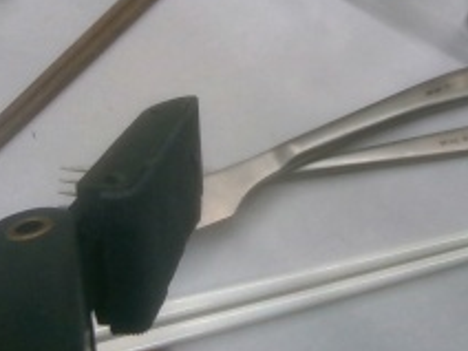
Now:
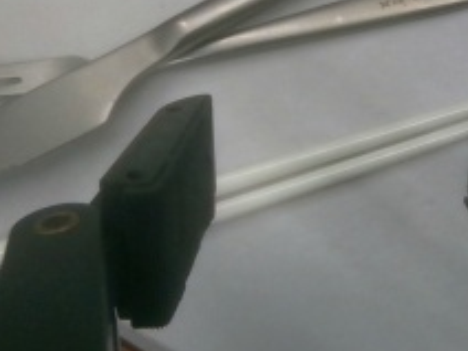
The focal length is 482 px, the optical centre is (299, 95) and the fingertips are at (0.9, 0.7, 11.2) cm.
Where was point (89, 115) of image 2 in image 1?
[220, 210]
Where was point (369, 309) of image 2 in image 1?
out of view
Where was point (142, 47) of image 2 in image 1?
[263, 161]
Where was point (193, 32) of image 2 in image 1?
[301, 152]
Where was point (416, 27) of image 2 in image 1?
[466, 161]
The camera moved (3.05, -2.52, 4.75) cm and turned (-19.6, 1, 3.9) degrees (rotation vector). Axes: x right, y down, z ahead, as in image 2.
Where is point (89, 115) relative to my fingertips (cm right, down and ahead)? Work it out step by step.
Match in image 1: (220, 210)
Lens distortion: small
Without the rotation = (220, 210) rotated by (19.6, -1, -3.9) degrees = (215, 48)
Shift in x = 215 - 89 = 126 px
Pixels from centre = 215 - 299 = -84 px
Depth = (focal length · move right - pixels from centre · move ahead) / shift = (482 · 3.05 - (-84) · 4.75) / 126 = (1470.1 - (-399)) / 126 = 1869.1 / 126 = 14.8 cm
Right of the camera = (x - centre x) · depth / focal length = (89 - 299) · 14.8 / 482 = -6.4 cm
Down from the camera = (y - centre y) · depth / focal length = (115 - 95) · 14.8 / 482 = 0.6 cm
Offset = (right, down, depth) - fingertips = (-6.4, 0.6, 14.8) - (0.9, 0.7, 11.2) = (-7.3, -0.1, 3.6) cm
Is that point where the fingertips would close? no
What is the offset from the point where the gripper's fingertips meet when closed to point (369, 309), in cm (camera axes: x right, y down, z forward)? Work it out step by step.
Match in image 1: out of view, so can't triangulate
Depth ≈ 14.4 cm
Right of the camera = (x - centre x) · depth / focal length = (369 - 299) · 14.4 / 482 = 2.1 cm
Down from the camera = (y - centre y) · depth / focal length = (309 - 95) · 14.4 / 482 = 6.4 cm
Offset = (right, down, depth) - fingertips = (2.1, 6.4, 14.4) - (0.9, 0.7, 11.2) = (1.2, 5.7, 3.2) cm
Is that point where the fingertips would close? no
